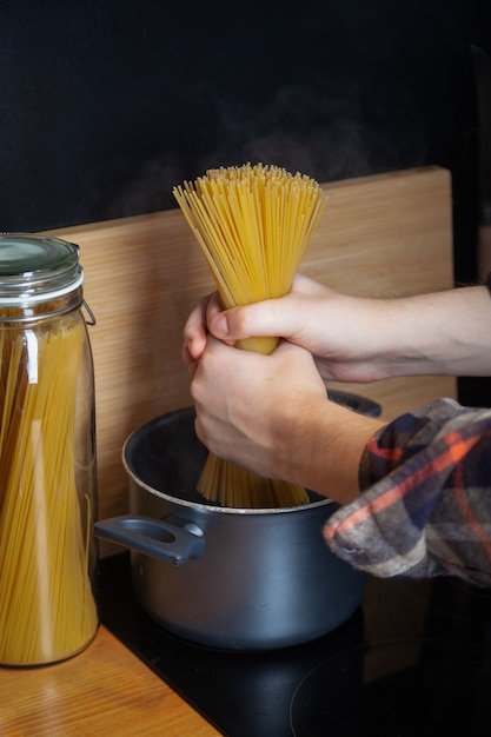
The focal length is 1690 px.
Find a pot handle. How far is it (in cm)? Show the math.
Pixel: (153, 537)
Edge pixels: (94, 524), (204, 548)
Size in pixels = sqrt((204 - 94)^2 + (548 - 524)^2) = 113 px
True size: about 7.9 cm
Distance from the camera = focal length * true size / size in pixels = 1690 * 7.9 / 113 = 118.2 cm
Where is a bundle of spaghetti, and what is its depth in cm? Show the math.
Pixel: (251, 272)
Edge pixels: (246, 505), (253, 166)
Size in pixels = sqrt((253 - 246)^2 + (505 - 166)^2) = 339 px
True size: about 24.1 cm
Distance from the camera = focal length * true size / size in pixels = 1690 * 24.1 / 339 = 120.1 cm
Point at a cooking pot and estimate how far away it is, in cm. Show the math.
Pixel: (225, 551)
Edge pixels: (124, 464), (331, 629)
Size in pixels = sqrt((331 - 124)^2 + (629 - 464)^2) = 265 px
True size: about 19.1 cm
Distance from the camera = focal length * true size / size in pixels = 1690 * 19.1 / 265 = 121.8 cm
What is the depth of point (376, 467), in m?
1.041
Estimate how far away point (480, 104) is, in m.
1.515
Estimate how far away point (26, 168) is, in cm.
129.7
